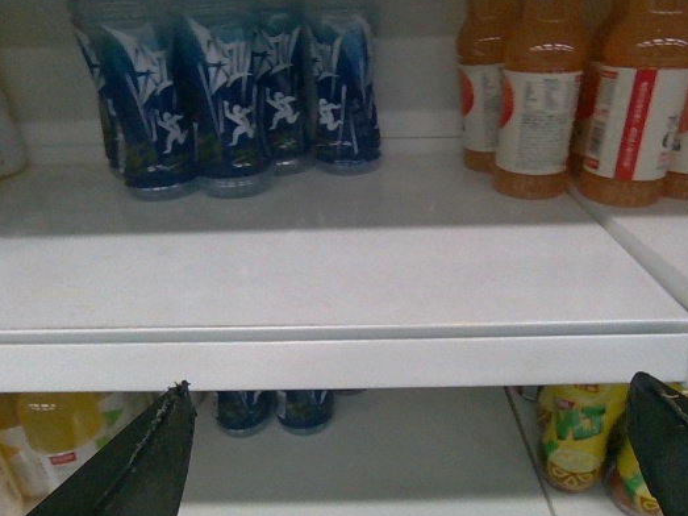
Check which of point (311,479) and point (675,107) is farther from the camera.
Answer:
point (311,479)
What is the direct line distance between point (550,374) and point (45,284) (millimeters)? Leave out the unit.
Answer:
321
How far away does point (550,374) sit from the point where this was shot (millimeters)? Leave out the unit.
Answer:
288
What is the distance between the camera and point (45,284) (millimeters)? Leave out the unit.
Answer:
351
